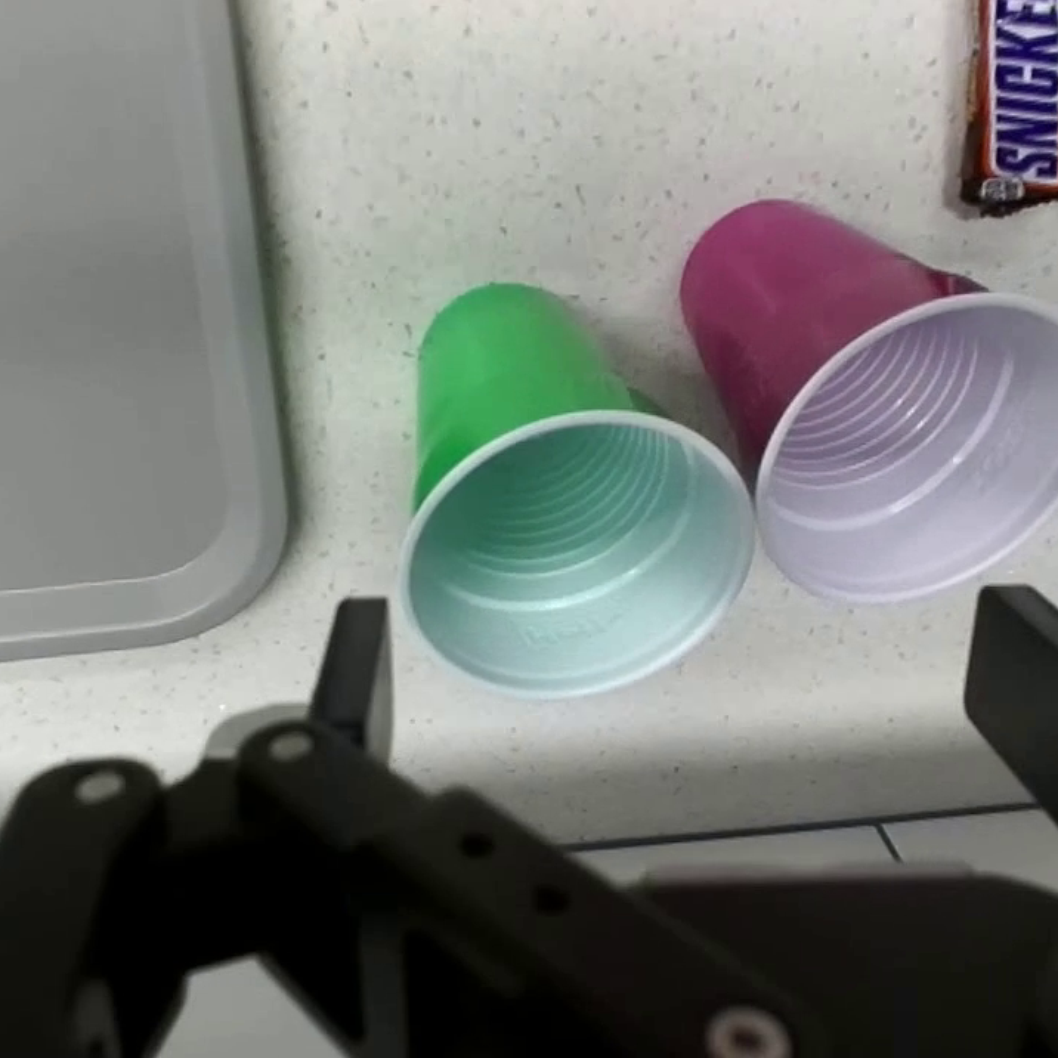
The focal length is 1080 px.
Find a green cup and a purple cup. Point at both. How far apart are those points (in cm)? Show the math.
Green cup: at (577, 545), depth ≈ 33.6 cm
Purple cup: at (912, 383), depth ≈ 33.1 cm
Difference in the image plane ≈ 11.4 cm
Depth difference = 33.6 − 33.1 = 0.5 cm
Straight-line distance = √(difference in the image plane² + depth difference²) = √(11.4² + 0.5²) = 11.4 cm
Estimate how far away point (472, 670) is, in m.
0.292
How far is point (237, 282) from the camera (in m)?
0.322
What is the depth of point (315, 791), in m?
0.101
